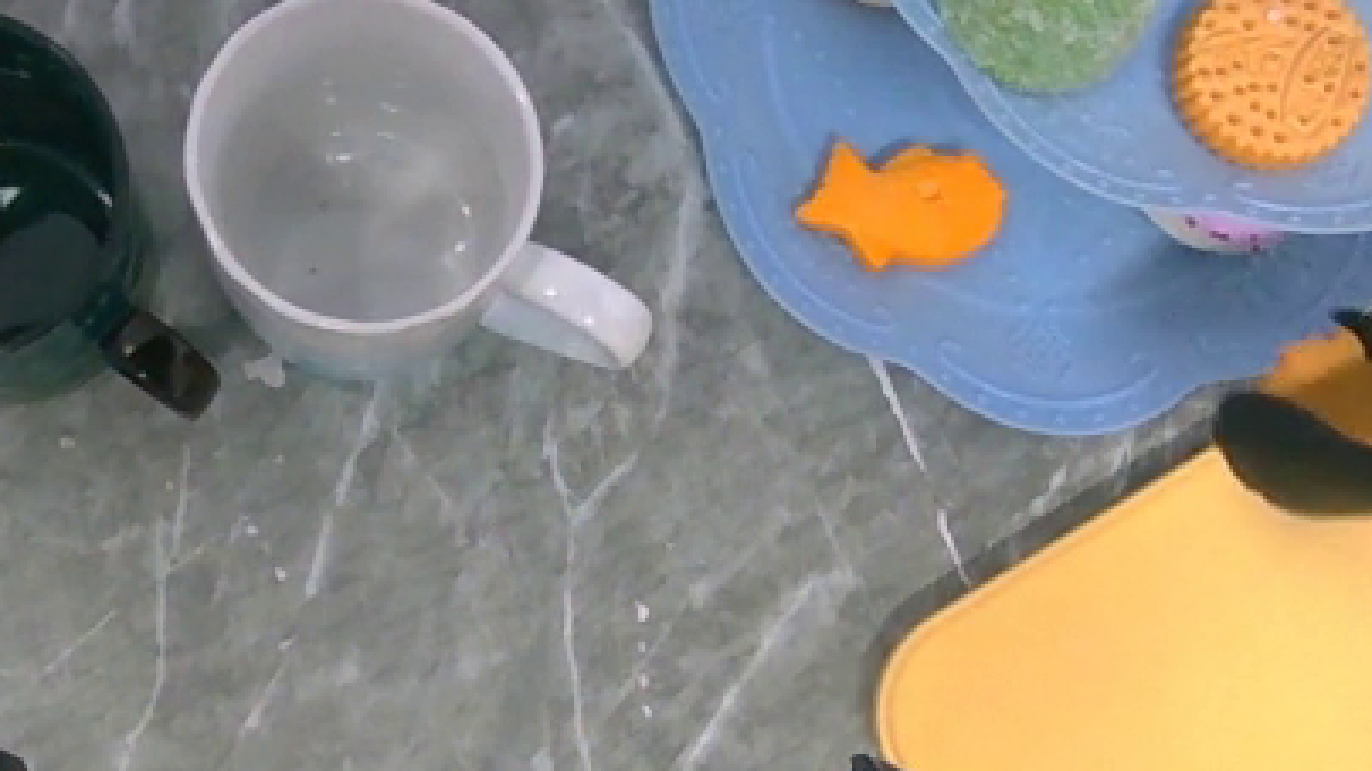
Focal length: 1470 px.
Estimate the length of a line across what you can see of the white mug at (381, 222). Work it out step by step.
Actual size ≈ 8.8 cm
Edges: (236, 303), (543, 134)
Apparent size = √((543 - 236)² + (303 - 134)²) = 350 px
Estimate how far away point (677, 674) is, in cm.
45.6
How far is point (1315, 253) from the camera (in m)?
0.46
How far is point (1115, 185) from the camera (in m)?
0.36
